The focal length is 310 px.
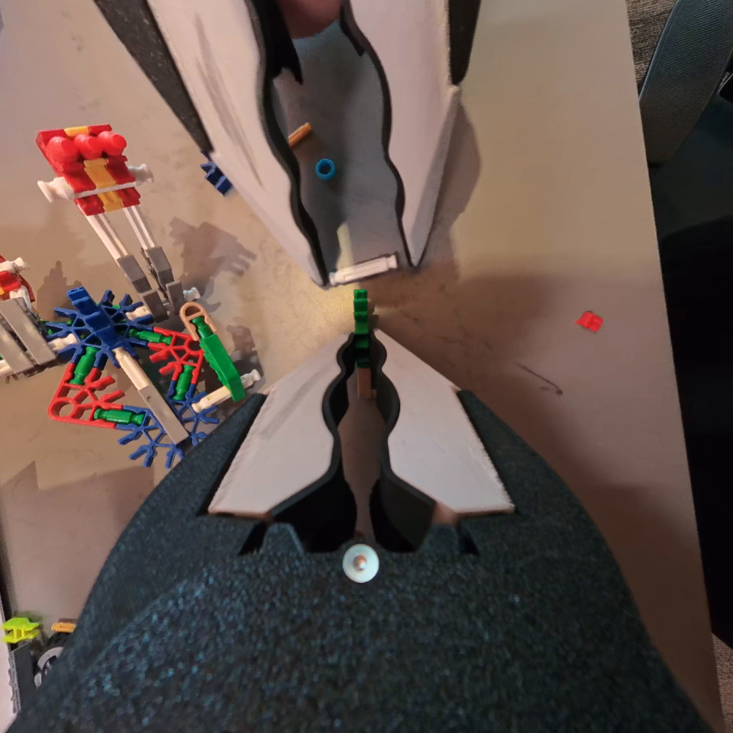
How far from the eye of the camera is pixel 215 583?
49 mm

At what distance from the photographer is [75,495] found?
17.4cm

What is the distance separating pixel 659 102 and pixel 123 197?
0.65 metres

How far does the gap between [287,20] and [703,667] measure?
315 mm

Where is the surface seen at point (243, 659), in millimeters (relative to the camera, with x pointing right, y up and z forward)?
(-17, -39, 41)

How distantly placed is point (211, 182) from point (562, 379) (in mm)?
199

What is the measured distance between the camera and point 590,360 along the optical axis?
0.14m

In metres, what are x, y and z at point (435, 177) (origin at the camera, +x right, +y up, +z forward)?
(0.025, 0.068, 0.111)

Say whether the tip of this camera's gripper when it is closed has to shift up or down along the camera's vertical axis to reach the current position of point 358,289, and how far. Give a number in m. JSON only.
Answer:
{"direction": "up", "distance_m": 0.023}

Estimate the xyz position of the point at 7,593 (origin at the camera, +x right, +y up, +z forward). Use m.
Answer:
(-0.211, -0.133, 0.180)

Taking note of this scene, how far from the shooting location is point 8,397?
178 millimetres

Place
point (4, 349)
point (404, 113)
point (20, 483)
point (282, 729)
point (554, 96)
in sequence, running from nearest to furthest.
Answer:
1. point (282, 729)
2. point (404, 113)
3. point (4, 349)
4. point (554, 96)
5. point (20, 483)

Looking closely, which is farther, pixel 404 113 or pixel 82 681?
pixel 404 113

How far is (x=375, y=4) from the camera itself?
3.06 inches

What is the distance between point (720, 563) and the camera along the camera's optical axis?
0.453ft

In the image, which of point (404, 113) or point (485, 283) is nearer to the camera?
point (404, 113)

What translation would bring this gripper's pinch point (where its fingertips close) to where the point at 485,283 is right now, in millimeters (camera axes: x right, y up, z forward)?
(56, 24, -5)

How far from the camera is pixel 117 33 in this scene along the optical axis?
82 mm

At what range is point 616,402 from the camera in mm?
140

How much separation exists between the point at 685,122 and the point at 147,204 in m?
0.65

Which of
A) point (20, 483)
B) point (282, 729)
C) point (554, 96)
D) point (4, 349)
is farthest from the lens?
point (20, 483)

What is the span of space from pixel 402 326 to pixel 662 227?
70.6 centimetres

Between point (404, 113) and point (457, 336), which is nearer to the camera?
point (404, 113)

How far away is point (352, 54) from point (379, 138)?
44 mm

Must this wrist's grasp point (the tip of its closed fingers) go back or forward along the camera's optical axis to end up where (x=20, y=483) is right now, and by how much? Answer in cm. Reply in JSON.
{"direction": "forward", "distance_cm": 2.7}

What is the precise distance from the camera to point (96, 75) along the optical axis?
0.17 m

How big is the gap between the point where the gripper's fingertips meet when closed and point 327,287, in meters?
0.03
